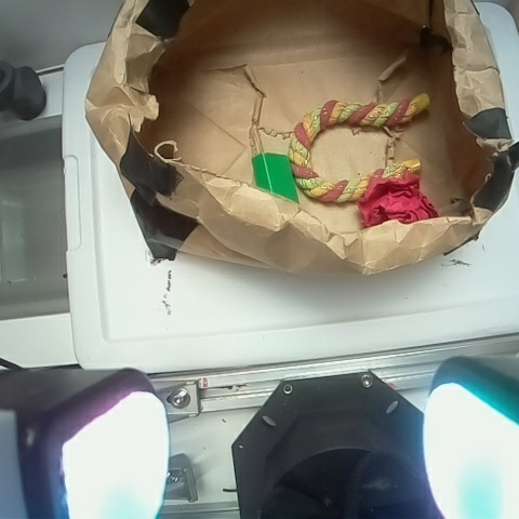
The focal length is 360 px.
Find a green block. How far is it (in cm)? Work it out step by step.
Location: (274, 173)
Edges: (255, 181), (292, 175)
Apparent span = √((292 − 255)² + (181 − 175)²) = 37 px
Real span ≈ 3.0 cm
Depth = focal length × real span / apparent span = 360 × 3.0 / 37 = 29.2 cm
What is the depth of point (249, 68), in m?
0.302
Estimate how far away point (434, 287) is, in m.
0.286
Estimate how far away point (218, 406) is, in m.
0.279
